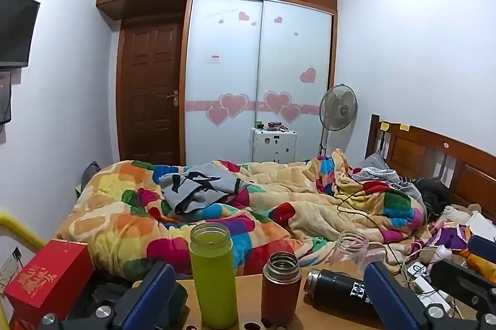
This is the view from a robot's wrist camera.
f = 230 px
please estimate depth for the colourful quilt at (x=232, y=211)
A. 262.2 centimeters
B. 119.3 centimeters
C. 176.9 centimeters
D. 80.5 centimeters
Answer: D
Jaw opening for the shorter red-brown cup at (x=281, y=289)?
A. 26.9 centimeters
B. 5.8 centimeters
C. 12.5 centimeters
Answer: B
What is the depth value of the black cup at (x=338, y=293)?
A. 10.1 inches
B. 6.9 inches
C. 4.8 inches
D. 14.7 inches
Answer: D
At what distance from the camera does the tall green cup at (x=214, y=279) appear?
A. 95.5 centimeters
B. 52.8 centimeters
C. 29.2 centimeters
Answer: C
